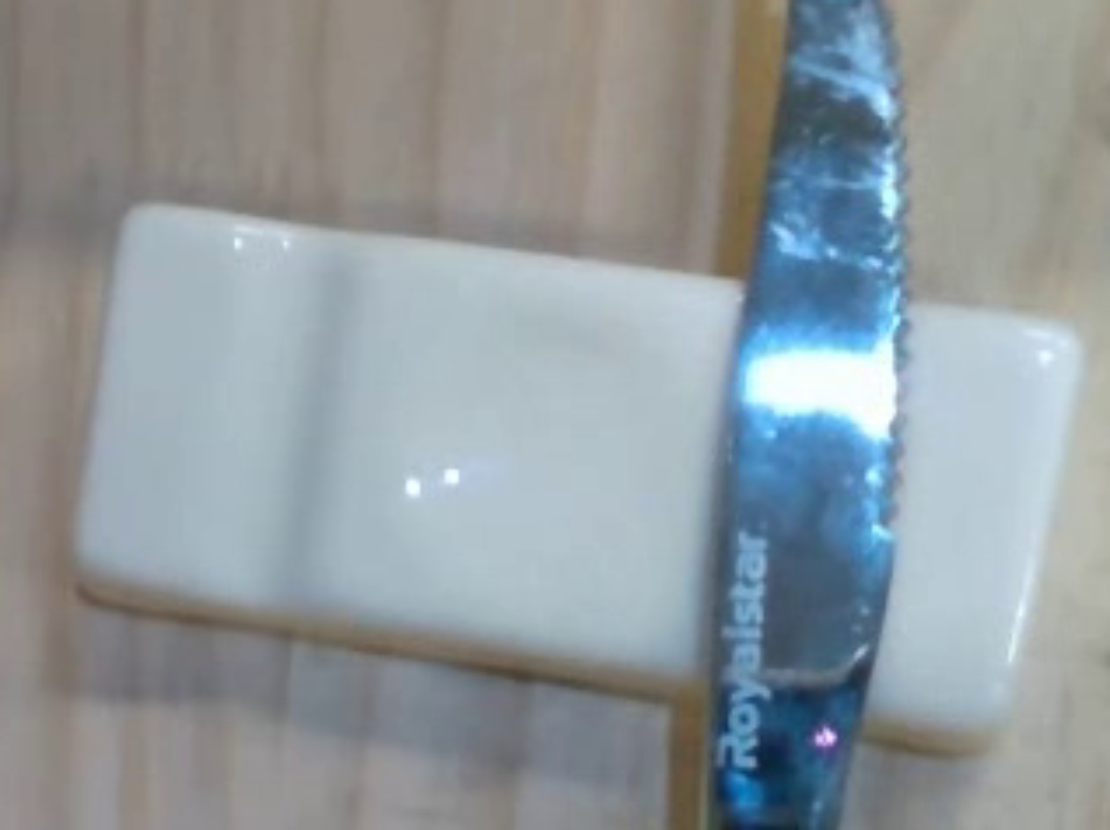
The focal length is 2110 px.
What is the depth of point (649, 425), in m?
0.224
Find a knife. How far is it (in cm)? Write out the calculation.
Pixel: (810, 432)
Endpoints: (715, 570), (890, 581)
Size in pixels = sqrt((890 - 715)^2 + (581 - 570)^2) = 175 px
Actual size: about 1.7 cm
Distance from the camera = focal length * actual size / size in pixels = 2110 * 1.7 / 175 = 20.5 cm
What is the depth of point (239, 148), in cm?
25.7
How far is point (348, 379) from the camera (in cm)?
23.2
